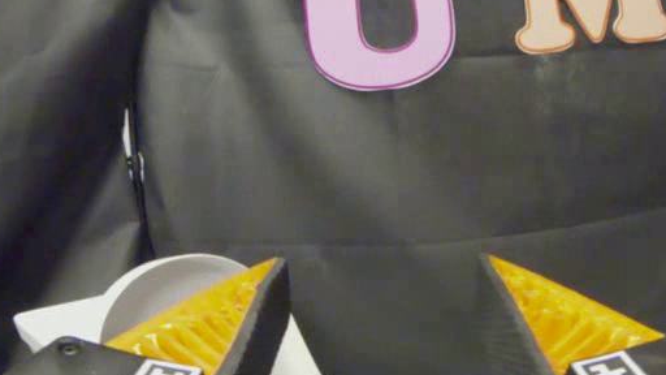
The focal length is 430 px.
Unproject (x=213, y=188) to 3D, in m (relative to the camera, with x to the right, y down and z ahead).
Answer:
(-0.223, 0.008, 0.784)

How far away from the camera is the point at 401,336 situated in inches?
30.02

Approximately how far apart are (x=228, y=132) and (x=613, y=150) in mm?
700

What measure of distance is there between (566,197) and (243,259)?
23.57 inches

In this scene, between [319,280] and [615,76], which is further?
[319,280]

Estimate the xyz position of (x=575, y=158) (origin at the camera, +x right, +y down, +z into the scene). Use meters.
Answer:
(0.415, -0.041, 0.650)

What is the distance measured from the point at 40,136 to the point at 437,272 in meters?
0.707

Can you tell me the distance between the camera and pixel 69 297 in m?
0.611

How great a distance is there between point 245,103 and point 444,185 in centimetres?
39.4

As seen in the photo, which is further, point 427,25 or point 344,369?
point 344,369

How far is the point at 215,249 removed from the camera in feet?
2.622

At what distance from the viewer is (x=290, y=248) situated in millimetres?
777

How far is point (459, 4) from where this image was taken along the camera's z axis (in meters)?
0.635

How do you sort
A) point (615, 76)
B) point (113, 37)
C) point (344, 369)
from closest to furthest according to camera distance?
1. point (615, 76)
2. point (113, 37)
3. point (344, 369)

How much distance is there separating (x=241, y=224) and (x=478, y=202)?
16.79 inches

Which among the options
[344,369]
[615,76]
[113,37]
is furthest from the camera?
[344,369]

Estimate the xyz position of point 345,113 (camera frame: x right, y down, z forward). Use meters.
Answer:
(0.021, -0.144, 0.724)

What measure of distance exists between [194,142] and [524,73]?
614 mm

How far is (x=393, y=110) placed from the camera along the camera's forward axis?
70.4cm

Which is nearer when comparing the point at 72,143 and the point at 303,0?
the point at 72,143

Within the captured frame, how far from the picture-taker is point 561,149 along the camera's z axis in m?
0.652

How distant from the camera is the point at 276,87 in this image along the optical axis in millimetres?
743

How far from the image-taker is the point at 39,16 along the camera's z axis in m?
0.517
